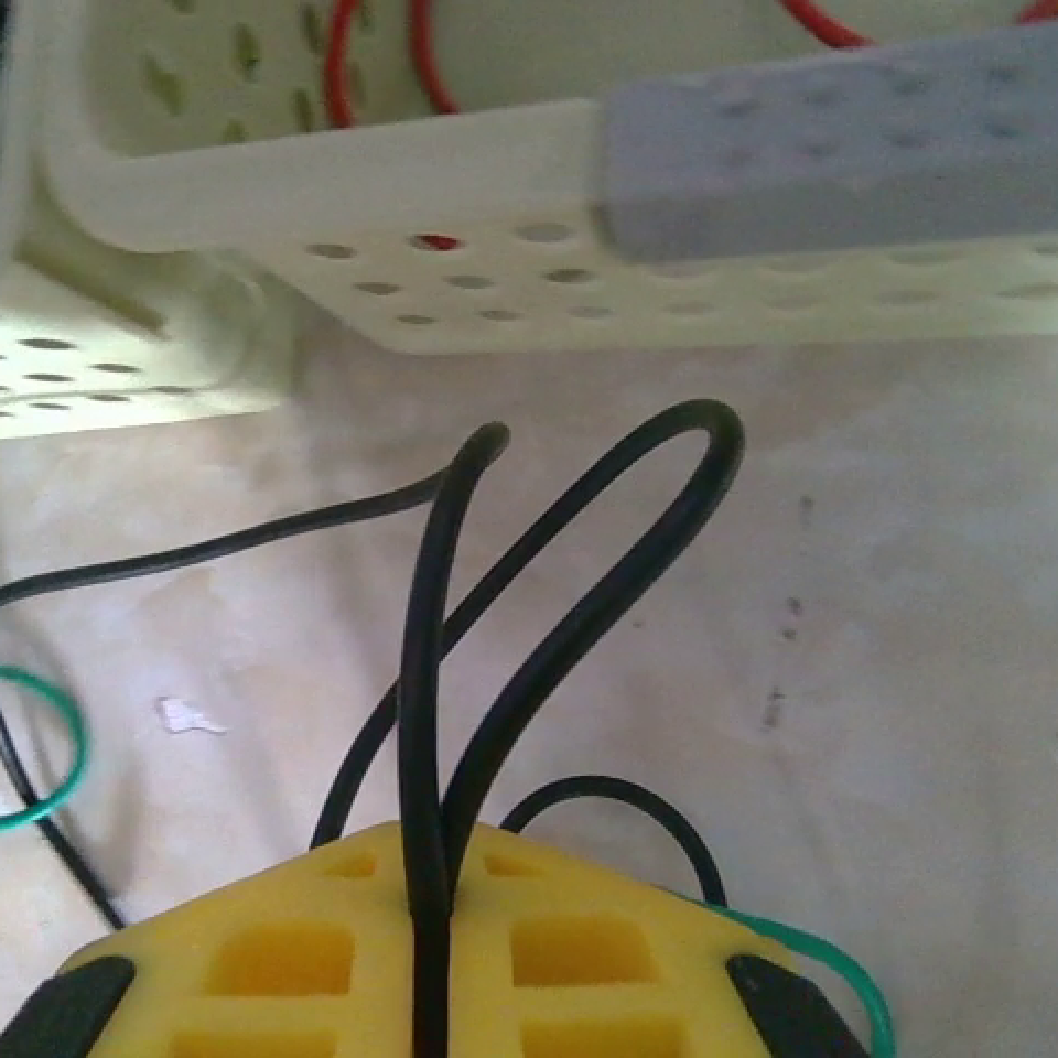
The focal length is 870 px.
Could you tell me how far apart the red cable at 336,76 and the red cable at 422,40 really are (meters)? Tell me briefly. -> Roughly 0.039 m.
